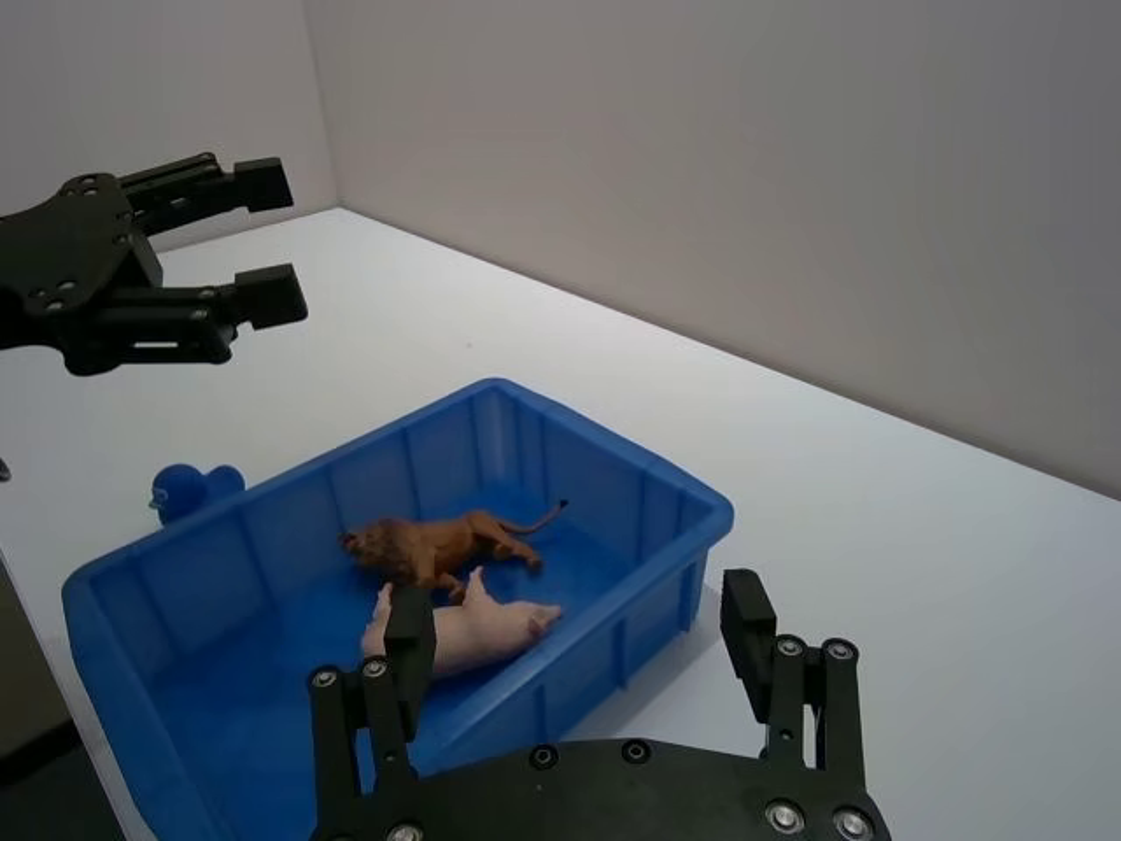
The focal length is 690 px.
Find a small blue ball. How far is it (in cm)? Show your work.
Location: (186, 489)
Endpoints: (151, 503), (232, 466)
Size in pixels = √((232 - 151)² + (503 - 466)²) = 89 px
True size ≈ 5.0 cm
Distance = focal length × true size / size in pixels = 690 × 5.0 / 89 = 38.8 cm
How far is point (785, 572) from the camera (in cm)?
37.7
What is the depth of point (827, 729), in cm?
13.6
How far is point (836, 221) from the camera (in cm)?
47.7
